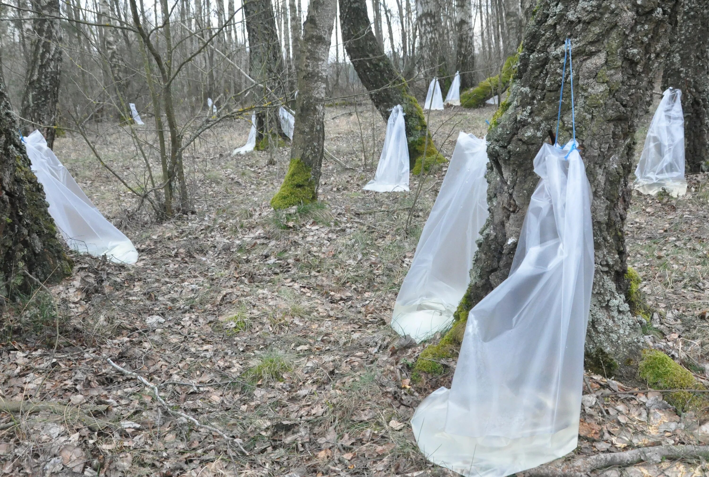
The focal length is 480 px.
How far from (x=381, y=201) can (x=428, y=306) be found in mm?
3011

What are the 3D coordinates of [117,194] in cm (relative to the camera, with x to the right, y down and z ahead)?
(-351, -65, 716)

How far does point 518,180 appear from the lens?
221 cm

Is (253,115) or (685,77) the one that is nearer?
(685,77)

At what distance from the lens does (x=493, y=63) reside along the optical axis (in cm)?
1330

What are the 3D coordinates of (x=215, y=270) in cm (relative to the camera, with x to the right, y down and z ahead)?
(-120, 27, 418)

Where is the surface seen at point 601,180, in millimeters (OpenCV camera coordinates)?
(1080, -255, 2119)

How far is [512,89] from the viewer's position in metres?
2.26

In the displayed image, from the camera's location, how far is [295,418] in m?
2.30

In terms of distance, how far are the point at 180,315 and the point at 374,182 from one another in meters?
3.84

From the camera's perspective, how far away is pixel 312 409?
236cm

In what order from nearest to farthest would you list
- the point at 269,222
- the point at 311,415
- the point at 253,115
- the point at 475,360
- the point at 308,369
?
1. the point at 475,360
2. the point at 311,415
3. the point at 308,369
4. the point at 269,222
5. the point at 253,115

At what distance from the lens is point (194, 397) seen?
98.8 inches

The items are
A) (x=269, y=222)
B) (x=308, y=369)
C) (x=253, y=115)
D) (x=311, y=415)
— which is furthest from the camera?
(x=253, y=115)

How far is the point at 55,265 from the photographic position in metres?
3.31

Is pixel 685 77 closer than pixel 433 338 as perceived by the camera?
No

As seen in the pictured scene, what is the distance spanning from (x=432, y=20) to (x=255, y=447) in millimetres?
12599

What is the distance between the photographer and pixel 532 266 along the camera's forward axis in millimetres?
1914

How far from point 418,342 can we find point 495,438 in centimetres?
98

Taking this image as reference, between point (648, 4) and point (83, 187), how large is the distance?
26.0 feet

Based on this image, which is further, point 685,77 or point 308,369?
point 685,77

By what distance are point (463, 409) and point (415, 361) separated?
642 millimetres

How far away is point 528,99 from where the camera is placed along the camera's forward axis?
2.14 metres
